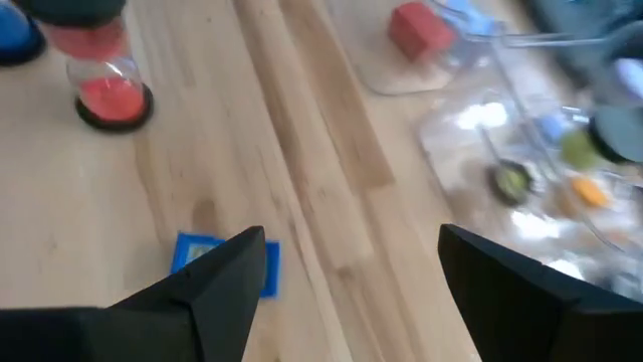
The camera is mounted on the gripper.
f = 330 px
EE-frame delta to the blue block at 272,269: Left by 4.5 centimeters / down by 6.7 centimeters / forward by 7.4 centimeters.
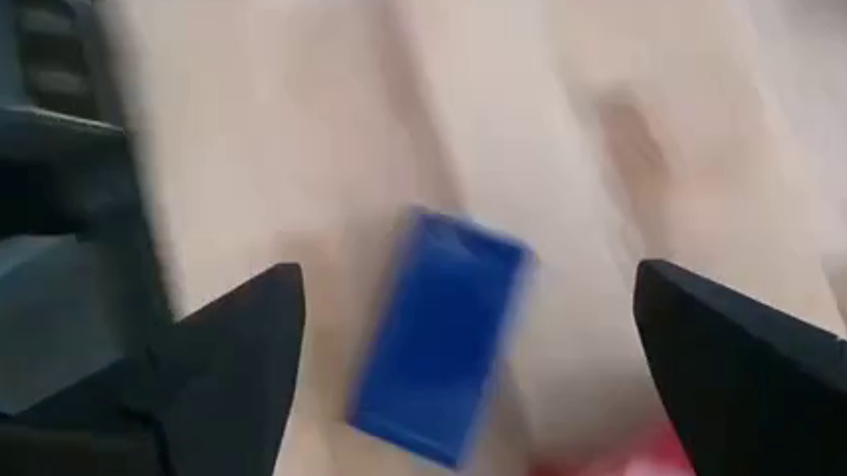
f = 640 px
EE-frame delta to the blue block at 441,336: Left by 0.5 centimeters / down by 4.7 centimeters / forward by 5.2 centimeters.
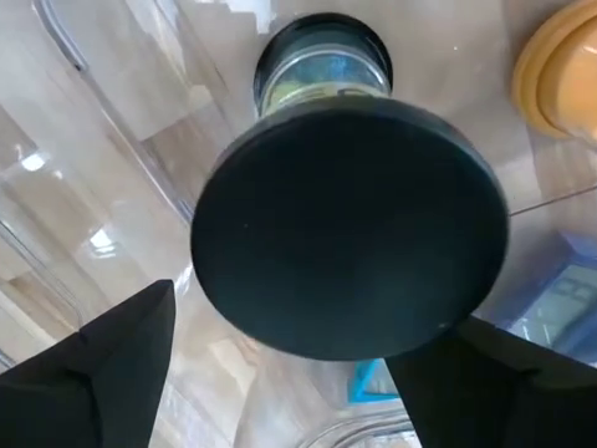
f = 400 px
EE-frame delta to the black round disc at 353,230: Right by 0.6 centimeters / up by 3.4 centimeters / back by 4.0 centimeters.
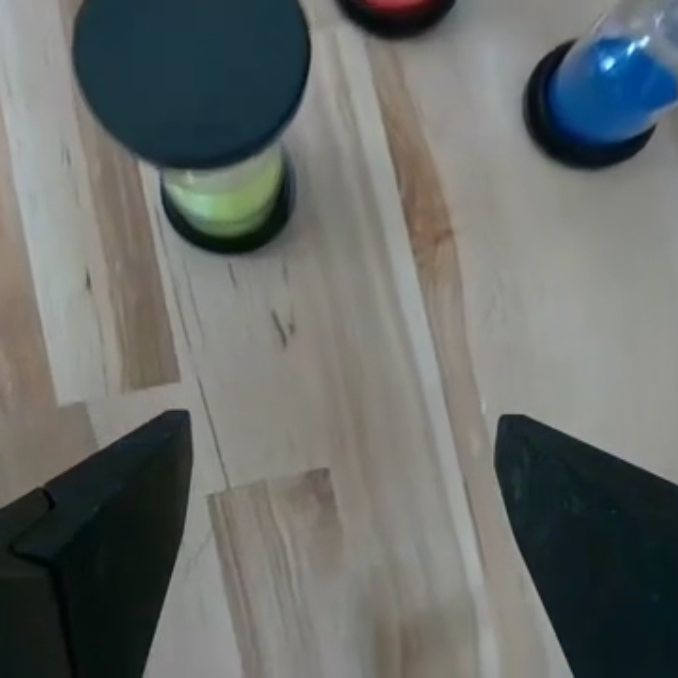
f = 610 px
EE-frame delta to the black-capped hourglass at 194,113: Left by 2.8 centimeters / up by 5.7 centimeters / forward by 2.7 centimeters.
